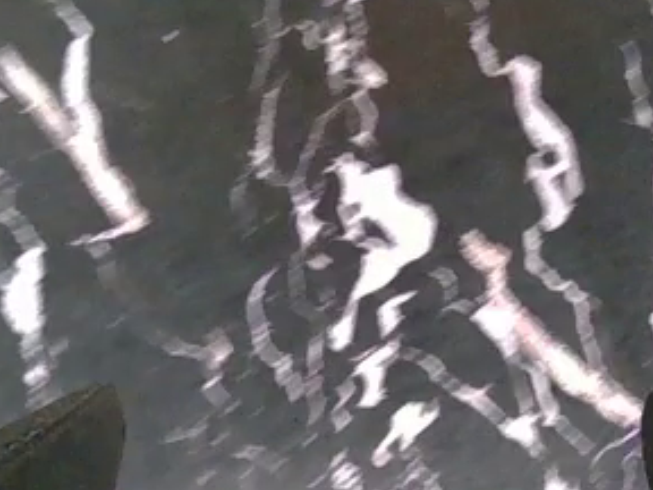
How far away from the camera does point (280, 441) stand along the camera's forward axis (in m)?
0.278

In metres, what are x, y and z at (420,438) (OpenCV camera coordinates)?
(0.029, 0.059, 0.266)

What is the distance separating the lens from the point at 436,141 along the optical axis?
0.272 m

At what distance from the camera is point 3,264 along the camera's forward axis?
309mm

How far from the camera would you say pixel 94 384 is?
0.973 feet

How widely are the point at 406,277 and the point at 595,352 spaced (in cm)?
6.0

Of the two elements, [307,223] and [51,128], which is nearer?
[307,223]

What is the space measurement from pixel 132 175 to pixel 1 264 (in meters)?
0.056

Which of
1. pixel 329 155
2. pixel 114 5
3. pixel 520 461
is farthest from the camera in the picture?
pixel 114 5

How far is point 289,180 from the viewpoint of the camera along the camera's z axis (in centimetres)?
28.4

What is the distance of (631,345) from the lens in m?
0.251

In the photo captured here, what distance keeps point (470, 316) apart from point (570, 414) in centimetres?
4.1

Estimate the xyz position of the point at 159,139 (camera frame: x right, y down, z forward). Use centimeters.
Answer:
(-5.4, -3.4, 29.7)

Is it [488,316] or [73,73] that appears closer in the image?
[488,316]

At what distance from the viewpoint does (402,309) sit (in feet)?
0.888

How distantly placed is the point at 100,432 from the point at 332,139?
0.521ft

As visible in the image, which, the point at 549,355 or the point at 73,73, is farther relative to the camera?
the point at 73,73

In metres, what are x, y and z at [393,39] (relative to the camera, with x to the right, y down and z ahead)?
(0.021, -0.063, 0.278)

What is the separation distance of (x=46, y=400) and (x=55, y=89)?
0.104 metres

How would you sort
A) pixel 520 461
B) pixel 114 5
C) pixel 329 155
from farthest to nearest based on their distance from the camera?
pixel 114 5, pixel 329 155, pixel 520 461

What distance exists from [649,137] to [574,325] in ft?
0.194

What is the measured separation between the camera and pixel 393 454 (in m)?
0.268

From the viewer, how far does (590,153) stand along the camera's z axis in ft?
0.850
